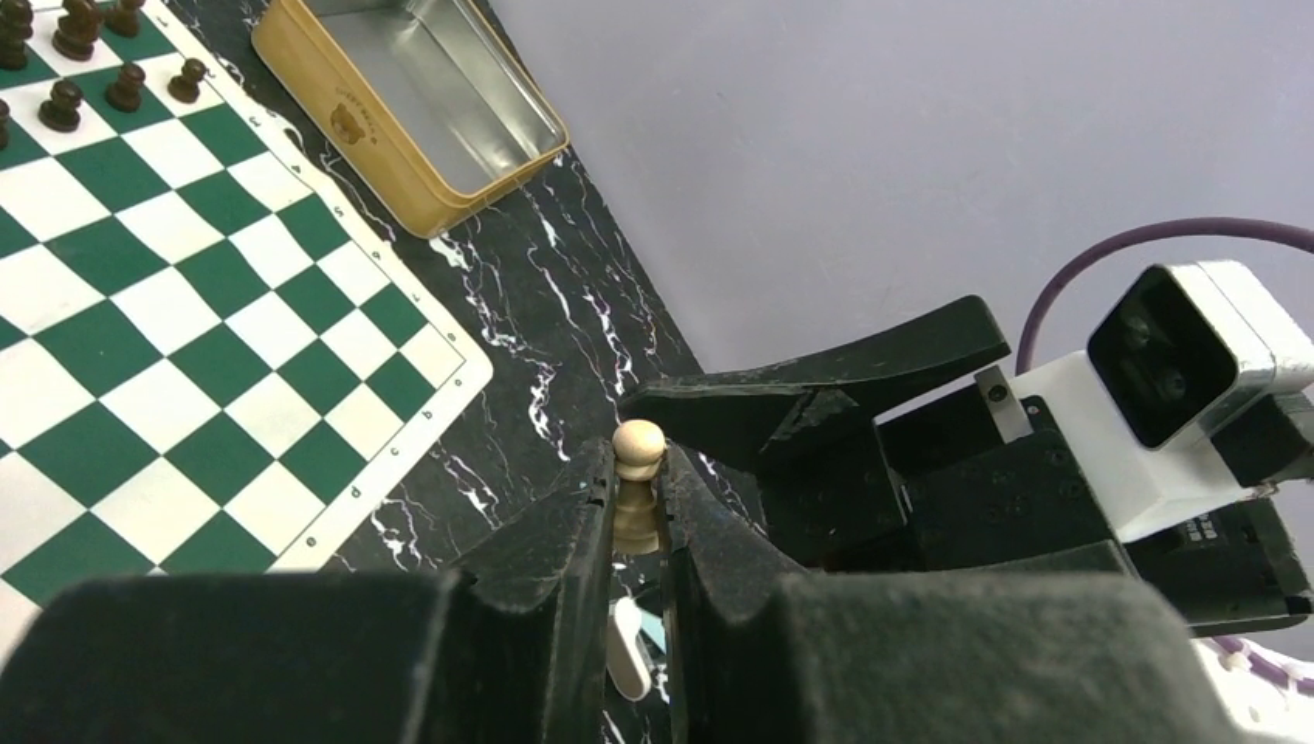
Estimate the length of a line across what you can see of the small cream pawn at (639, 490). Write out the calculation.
Real span: about 2.9 cm
Edges: (639, 420), (639, 554)
Span in pixels = 554 - 420 = 134 px
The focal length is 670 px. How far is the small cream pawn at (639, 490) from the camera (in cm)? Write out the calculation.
Distance = focal length * real span / span in pixels = 670 * 2.9 / 134 = 14.5 cm
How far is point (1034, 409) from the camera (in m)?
0.214
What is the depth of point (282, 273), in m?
0.402
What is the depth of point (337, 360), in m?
0.406
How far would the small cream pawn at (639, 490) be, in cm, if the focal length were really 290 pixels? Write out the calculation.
Distance = focal length * real span / span in pixels = 290 * 2.9 / 134 = 6.3 cm
